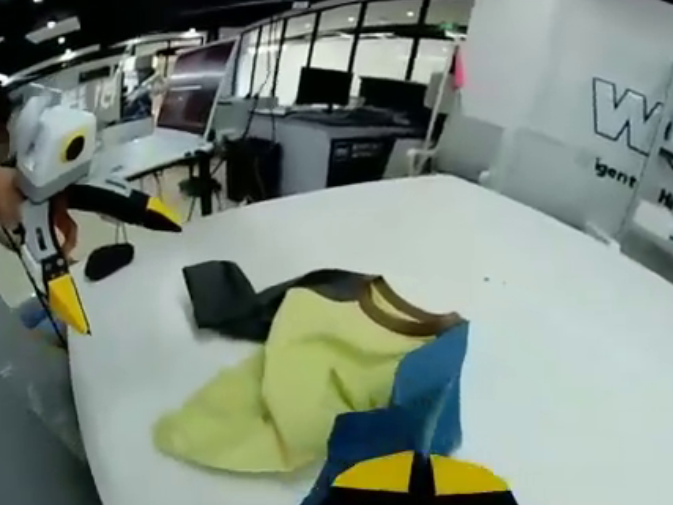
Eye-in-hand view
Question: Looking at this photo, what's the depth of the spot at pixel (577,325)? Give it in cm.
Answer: The depth is 41.1 cm.

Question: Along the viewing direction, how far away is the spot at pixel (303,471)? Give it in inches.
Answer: The camera is 8.9 in from the spot at pixel (303,471).

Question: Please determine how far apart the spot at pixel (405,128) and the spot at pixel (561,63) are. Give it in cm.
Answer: Around 141.1 cm, point to point.

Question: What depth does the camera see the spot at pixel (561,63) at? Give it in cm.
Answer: Approximately 189.3 cm.

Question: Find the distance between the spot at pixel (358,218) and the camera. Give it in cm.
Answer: Its depth is about 69.5 cm.

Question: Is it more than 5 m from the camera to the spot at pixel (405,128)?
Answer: no

